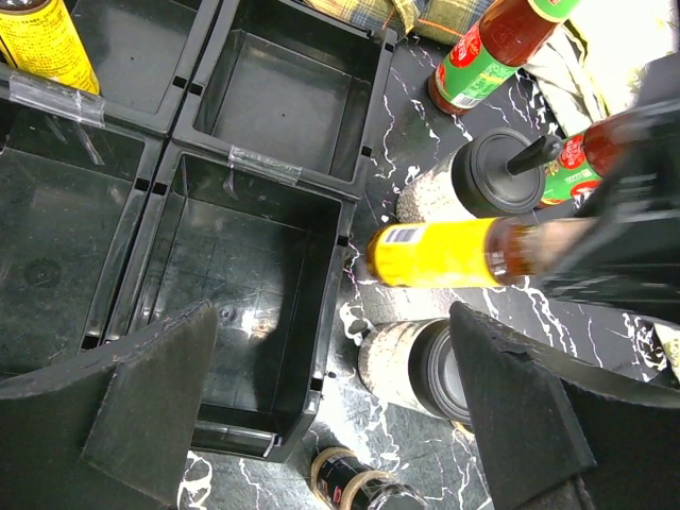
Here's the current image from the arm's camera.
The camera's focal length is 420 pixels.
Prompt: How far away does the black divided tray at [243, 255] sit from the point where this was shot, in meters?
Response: Approximately 0.317 meters.

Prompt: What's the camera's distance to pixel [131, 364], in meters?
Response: I'd estimate 0.087 meters.

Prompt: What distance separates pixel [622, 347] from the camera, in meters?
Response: Somewhere near 0.426 meters.

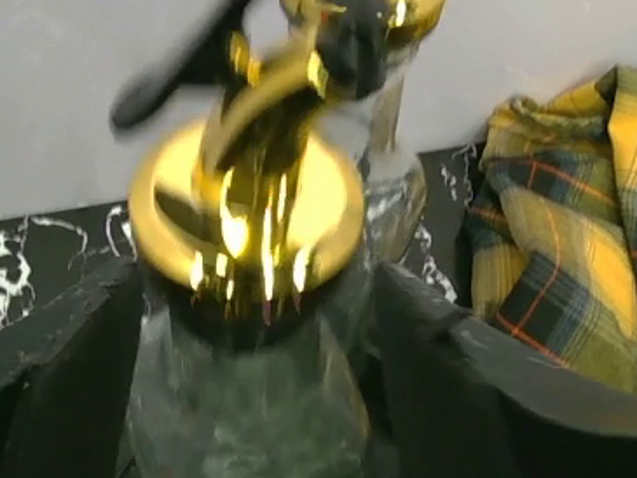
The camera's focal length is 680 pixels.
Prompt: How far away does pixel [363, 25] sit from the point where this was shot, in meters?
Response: Approximately 0.084 meters.

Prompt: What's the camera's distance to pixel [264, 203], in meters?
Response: I'd estimate 0.101 meters.

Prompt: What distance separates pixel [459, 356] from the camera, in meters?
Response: Somewhere near 0.096 meters.

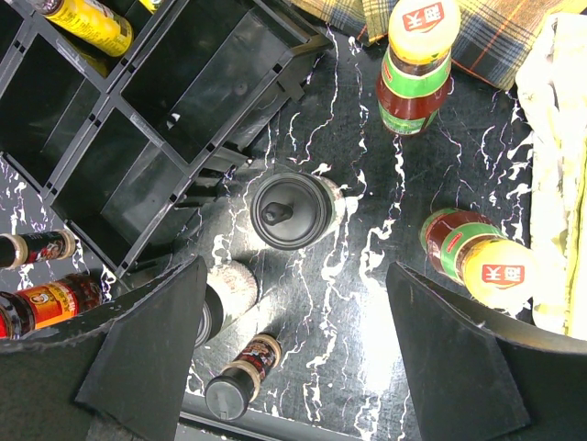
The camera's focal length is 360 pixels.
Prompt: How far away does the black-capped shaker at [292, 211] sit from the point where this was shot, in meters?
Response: Approximately 0.273 meters.

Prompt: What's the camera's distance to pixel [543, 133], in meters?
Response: I'd estimate 0.304 meters.

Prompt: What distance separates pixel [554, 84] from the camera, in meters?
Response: Somewhere near 0.291 meters.

